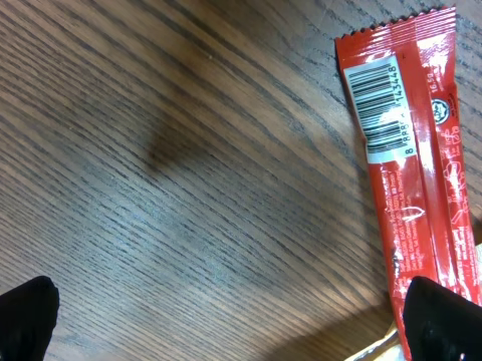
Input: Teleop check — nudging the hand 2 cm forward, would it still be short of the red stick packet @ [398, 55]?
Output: yes
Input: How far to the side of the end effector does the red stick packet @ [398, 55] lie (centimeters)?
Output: right 5.5
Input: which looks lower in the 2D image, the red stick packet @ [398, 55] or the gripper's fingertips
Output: the gripper's fingertips
